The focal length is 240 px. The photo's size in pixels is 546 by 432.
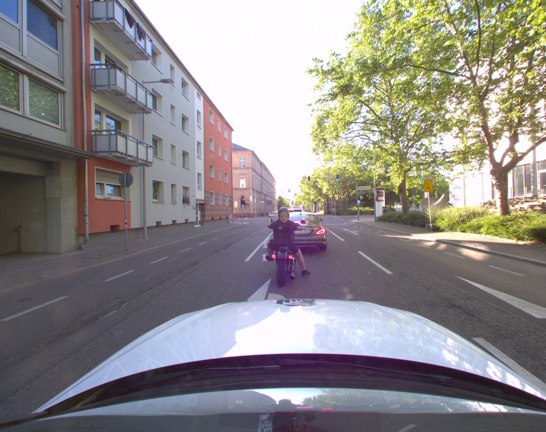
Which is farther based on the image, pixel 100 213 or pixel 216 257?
pixel 100 213

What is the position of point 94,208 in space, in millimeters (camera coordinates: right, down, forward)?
(-7480, -326, 10778)

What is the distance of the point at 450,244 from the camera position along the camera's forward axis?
9.79m

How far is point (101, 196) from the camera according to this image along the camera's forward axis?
38.0ft

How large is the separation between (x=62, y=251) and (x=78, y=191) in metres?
2.35

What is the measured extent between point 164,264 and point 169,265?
28 cm

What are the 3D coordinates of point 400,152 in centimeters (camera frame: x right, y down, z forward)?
(947, -463, 1674)

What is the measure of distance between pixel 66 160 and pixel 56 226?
8.14ft

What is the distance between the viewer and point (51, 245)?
9.66 m

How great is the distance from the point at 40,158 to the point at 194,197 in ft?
39.0

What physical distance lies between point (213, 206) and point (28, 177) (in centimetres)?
1567

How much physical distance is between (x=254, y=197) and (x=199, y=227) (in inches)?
1207

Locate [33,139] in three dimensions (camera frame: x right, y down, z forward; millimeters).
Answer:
(-6978, -2221, 7584)

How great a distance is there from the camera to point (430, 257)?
7.22 m

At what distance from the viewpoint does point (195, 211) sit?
20.7 metres

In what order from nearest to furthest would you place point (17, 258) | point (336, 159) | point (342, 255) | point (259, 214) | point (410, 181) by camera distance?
1. point (342, 255)
2. point (17, 258)
3. point (410, 181)
4. point (336, 159)
5. point (259, 214)

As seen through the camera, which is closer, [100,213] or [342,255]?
[342,255]

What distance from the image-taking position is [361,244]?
32.6 ft

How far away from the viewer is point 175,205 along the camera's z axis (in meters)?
17.4

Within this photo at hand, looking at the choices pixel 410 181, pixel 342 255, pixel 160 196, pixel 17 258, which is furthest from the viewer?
pixel 410 181

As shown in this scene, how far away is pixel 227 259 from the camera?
790cm

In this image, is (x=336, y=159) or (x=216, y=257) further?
(x=336, y=159)

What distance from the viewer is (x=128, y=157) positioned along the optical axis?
11159mm
